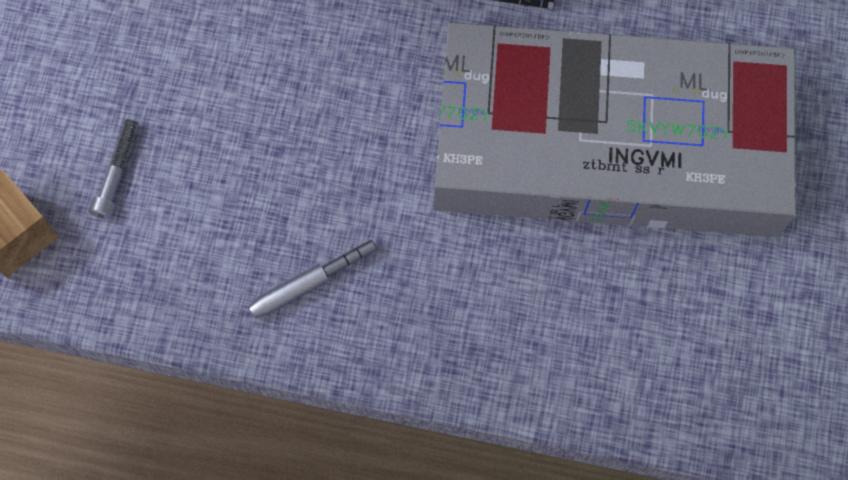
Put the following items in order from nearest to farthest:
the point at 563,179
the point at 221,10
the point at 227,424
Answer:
the point at 563,179 → the point at 221,10 → the point at 227,424

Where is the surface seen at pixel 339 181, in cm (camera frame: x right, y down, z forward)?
(-4.4, -3.1, 71.6)

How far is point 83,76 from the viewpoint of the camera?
73.2cm

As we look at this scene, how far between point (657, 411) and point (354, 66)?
24.3cm

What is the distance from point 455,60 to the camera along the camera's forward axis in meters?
0.697

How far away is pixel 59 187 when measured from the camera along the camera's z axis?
0.713 meters

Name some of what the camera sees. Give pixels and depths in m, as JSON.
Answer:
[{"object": "box", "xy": [617, 130], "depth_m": 0.686}]

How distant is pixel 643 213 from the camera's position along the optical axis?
690 mm

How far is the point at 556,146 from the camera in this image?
2.242 feet

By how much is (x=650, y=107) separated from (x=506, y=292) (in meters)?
0.119

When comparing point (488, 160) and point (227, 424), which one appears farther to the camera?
point (227, 424)

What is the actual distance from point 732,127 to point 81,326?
34.4 cm

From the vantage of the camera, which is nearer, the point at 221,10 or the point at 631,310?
the point at 631,310

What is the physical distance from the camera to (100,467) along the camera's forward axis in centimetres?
139.1

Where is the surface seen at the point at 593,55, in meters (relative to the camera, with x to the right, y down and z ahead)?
(0.087, -0.095, 0.699)

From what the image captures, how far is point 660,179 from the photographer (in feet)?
2.227

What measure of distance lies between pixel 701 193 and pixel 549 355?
0.364 ft

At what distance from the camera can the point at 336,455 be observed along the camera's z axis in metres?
1.397
